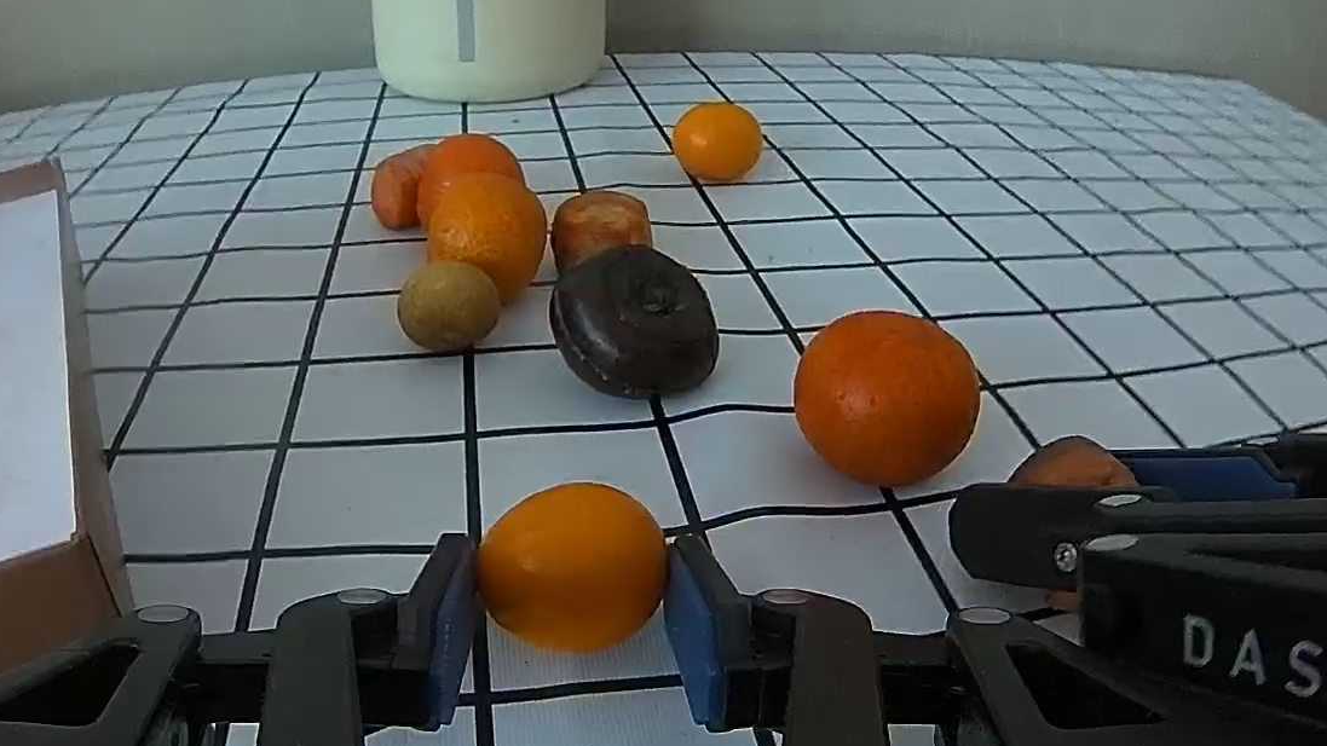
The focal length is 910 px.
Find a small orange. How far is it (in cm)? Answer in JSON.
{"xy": [489, 223], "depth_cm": 25.8}
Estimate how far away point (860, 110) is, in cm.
46.0
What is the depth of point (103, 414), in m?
0.227
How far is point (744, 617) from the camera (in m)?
0.105
